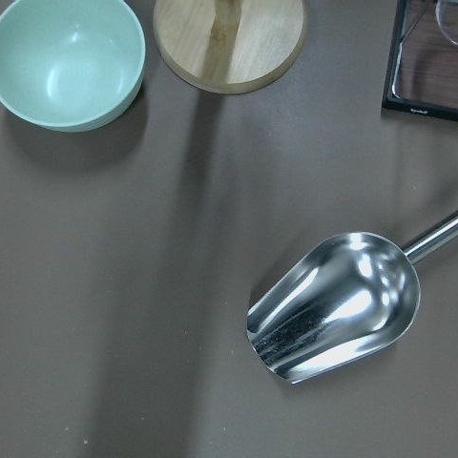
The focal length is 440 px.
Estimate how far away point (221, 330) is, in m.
0.39
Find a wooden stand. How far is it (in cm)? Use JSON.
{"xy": [228, 47], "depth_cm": 42.2}
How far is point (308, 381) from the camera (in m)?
0.38
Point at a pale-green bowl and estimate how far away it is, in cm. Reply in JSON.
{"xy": [65, 59], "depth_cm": 42.1}
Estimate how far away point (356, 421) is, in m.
0.38
